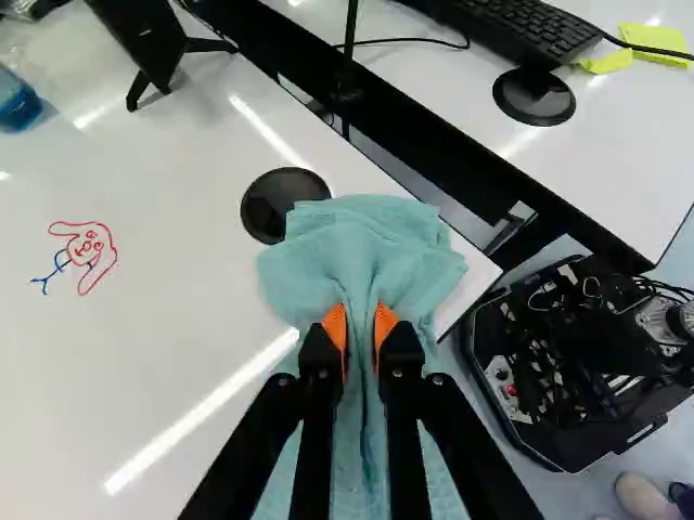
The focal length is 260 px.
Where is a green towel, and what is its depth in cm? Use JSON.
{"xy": [375, 254], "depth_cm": 20.5}
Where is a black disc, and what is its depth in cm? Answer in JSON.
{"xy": [266, 212], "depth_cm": 24.9}
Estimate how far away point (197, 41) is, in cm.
29.4
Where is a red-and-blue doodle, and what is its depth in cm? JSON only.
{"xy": [89, 248], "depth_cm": 24.5}
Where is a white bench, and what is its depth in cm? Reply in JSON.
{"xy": [163, 356], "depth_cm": 20.9}
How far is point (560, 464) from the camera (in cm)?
70.6
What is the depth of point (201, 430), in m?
0.190
